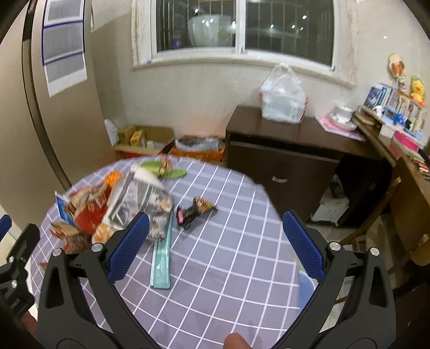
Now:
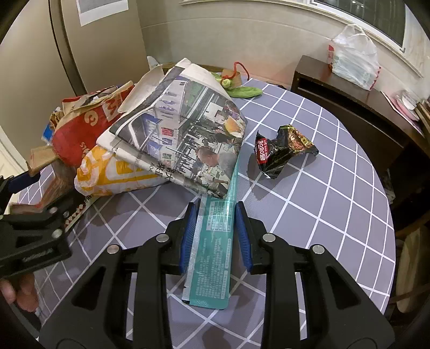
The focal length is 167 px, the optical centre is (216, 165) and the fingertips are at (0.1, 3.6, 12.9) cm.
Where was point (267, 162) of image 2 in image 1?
[183, 222]
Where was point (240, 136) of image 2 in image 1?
[169, 210]
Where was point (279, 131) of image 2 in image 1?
[193, 201]
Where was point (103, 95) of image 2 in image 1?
[94, 193]
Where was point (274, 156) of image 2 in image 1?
[187, 218]
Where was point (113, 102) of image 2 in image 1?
[100, 197]
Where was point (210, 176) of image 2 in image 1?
[155, 233]
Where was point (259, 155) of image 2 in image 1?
[178, 219]
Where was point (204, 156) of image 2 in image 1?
[151, 224]
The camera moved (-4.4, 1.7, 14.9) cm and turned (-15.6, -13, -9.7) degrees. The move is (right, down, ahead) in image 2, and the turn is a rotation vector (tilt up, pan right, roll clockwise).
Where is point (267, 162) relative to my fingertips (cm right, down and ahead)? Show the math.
Match in image 1: (183, 222)
Lens distortion: too large to triangulate
Estimated depth ≈ 13.0 cm
Right of the camera ≈ 4.2 cm
Down from the camera ≈ -0.3 cm
Offset = (right, down, depth) - fingertips = (4.2, -0.3, 13.0) - (0.1, 3.6, 12.9) = (4.1, -3.9, 0.1) cm
Between the fingers? no
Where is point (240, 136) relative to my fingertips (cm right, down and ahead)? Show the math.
Match in image 1: (169, 210)
Lens distortion: too large to triangulate
Estimated depth ≈ 14.8 cm
Right of the camera = (x - centre x) × depth / focal length = (240 - 216) × 14.8 / 167 = 2.1 cm
Down from the camera = (y - centre y) × depth / focal length = (136 - 165) × 14.8 / 167 = -2.6 cm
Offset = (right, down, depth) - fingertips = (2.1, -2.6, 14.8) - (0.1, 3.6, 12.9) = (2.0, -6.2, 1.9) cm
Between the fingers? no
